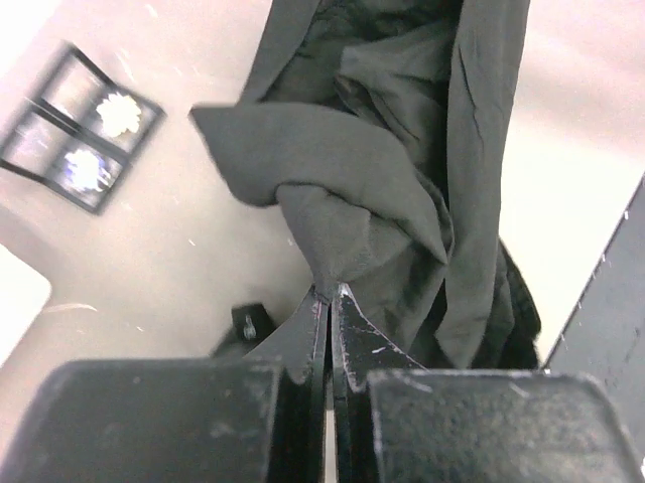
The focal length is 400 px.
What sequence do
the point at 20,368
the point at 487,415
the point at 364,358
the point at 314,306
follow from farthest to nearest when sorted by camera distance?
the point at 20,368 → the point at 314,306 → the point at 364,358 → the point at 487,415

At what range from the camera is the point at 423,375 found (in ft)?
0.109

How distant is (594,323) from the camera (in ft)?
1.284

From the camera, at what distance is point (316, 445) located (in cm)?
6.3

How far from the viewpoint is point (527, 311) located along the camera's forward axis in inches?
14.44

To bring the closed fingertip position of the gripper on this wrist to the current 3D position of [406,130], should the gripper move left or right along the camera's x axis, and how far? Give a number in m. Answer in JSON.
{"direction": "right", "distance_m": 0.060}

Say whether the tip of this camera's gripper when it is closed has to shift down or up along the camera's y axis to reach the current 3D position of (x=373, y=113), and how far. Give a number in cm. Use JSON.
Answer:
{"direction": "up", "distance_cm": 12.3}

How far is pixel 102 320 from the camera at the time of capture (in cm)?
41.6

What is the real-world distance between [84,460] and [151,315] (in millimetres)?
424

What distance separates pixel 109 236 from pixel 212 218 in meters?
0.117

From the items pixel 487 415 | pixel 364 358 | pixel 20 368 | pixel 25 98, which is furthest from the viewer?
pixel 25 98

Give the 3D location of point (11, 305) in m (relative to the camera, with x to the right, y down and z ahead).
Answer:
(-0.339, 0.068, 0.418)

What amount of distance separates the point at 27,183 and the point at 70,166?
58 millimetres

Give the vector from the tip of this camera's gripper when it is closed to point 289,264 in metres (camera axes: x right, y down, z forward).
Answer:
(-0.041, 0.004, 0.266)

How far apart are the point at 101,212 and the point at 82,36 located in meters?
0.228

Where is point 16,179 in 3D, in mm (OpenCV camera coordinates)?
(-358, -72, 448)

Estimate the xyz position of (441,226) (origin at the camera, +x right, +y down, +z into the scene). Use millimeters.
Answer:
(84, -11, 289)

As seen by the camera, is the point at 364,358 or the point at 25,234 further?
the point at 25,234

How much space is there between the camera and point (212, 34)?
18.34 inches

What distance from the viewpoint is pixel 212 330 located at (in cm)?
40.8

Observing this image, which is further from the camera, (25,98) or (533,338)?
(25,98)

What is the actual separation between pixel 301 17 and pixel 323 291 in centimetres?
28.6

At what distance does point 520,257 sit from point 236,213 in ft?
0.996

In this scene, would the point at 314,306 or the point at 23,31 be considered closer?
the point at 314,306

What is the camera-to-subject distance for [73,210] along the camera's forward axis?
17.22 inches

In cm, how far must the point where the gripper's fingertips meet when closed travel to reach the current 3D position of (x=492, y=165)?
19.6

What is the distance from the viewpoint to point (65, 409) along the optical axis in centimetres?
3.2
